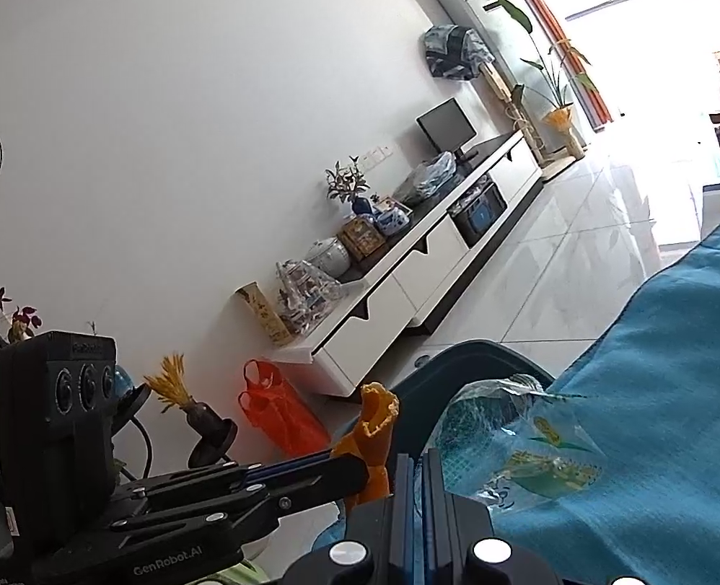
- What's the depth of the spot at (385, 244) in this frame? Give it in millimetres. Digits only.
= 1994
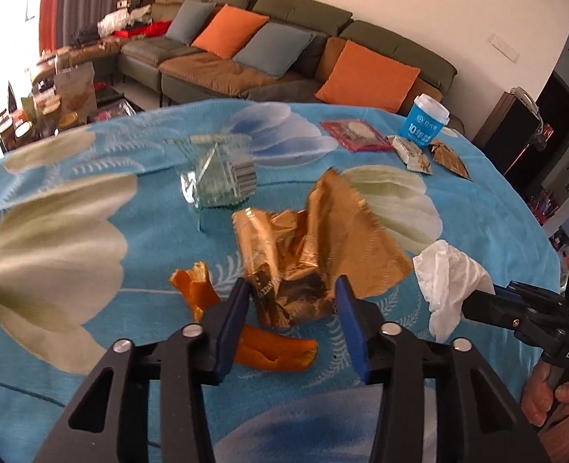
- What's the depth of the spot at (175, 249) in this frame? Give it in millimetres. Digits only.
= 136
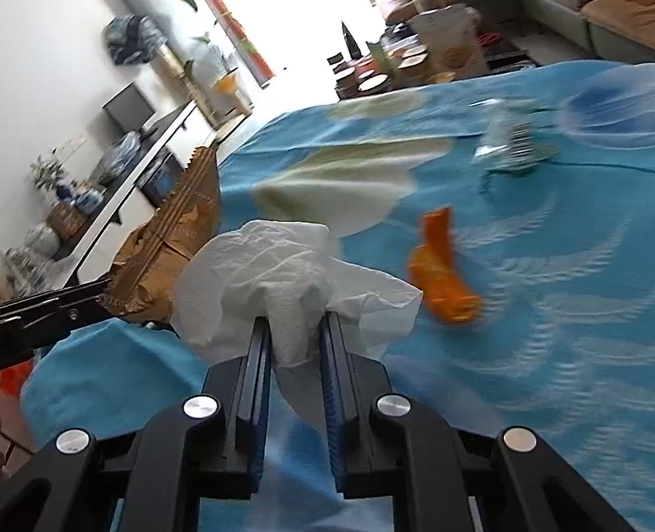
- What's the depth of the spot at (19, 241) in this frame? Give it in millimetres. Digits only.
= 1660
